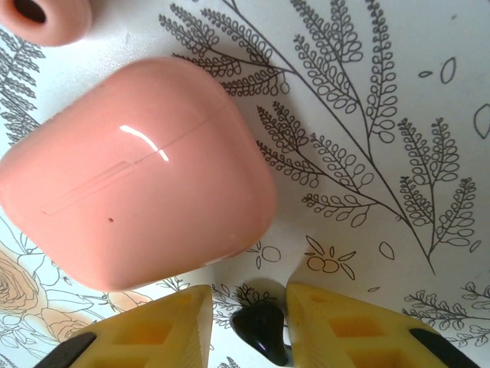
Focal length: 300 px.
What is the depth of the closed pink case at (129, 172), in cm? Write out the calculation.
Actual size ≈ 4.1 cm
Edges: (77, 100), (198, 267)
Apparent size = √((198 - 77)² + (267 - 100)²) = 206 px
Depth = focal length × actual size / apparent size = 300 × 4.1 / 206 = 6.0 cm
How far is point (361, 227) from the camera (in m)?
0.076
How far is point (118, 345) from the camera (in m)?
0.059
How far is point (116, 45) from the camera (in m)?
0.064
